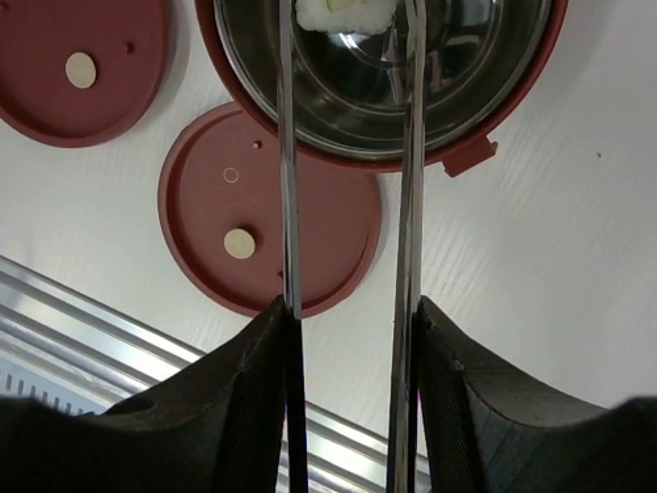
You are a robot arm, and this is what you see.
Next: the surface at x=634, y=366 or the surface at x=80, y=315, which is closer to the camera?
the surface at x=634, y=366

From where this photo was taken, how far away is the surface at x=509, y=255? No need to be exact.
around 308 mm

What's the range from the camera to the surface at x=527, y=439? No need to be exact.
around 48 mm

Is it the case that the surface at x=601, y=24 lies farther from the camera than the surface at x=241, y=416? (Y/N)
Y

